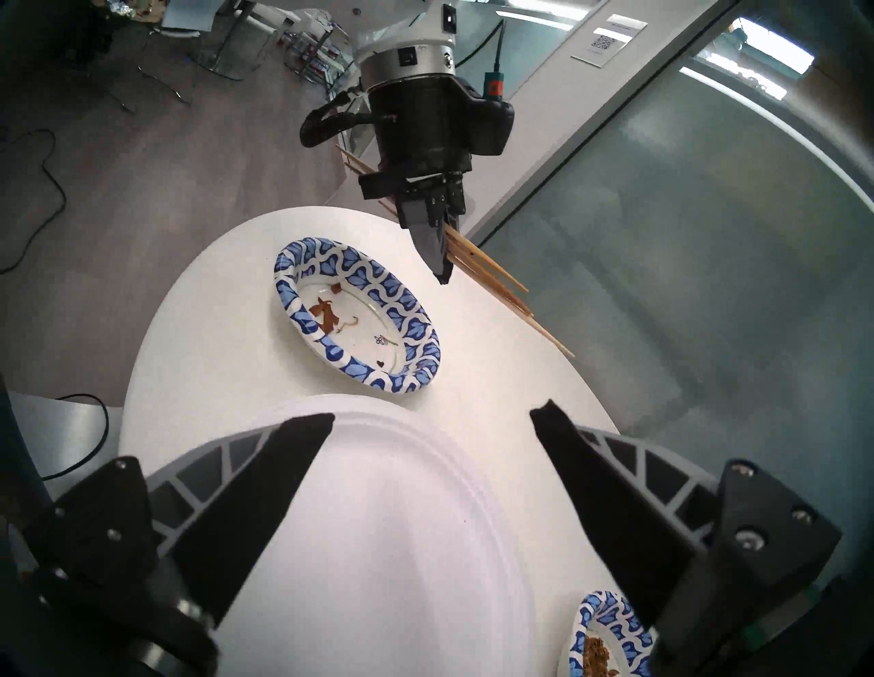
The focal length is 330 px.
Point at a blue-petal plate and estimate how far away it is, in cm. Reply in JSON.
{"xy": [358, 279], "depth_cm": 37.9}
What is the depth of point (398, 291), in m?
0.39
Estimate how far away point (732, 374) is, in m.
0.68
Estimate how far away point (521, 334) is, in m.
0.71
